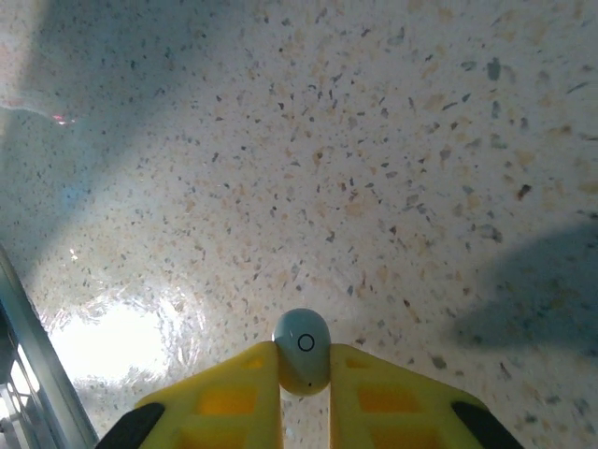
Find the depth of the speckled table seen at column 374, row 140.
a. 2.8 cm
b. 10.4 cm
c. 20.0 cm
d. 5.4 cm
Answer: b
Is the separation between point column 290, row 249 and the camera under 20 cm?
a. Yes
b. No
Answer: a
Now find how far the speckled table seen at column 374, row 140 is from point column 204, row 368.
a. 11.5 cm
b. 19.0 cm
c. 31.6 cm
d. 52.4 cm
Answer: a
Between point column 49, row 57 and point column 328, row 428, how far is it?
a. 104.7 cm
b. 65.4 cm
c. 25.6 cm
d. 40.9 cm
Answer: c
Give the depth of point column 328, row 428 relative to the camera.
a. 3.9 cm
b. 6.8 cm
c. 2.2 cm
d. 11.9 cm
Answer: d
what is distance of point column 204, row 368 to the camera
a. 15.3 cm
b. 5.7 cm
c. 9.3 cm
Answer: a
Depth of point column 49, row 57 from the viewer?
a. 22.1 cm
b. 11.5 cm
c. 6.0 cm
Answer: a
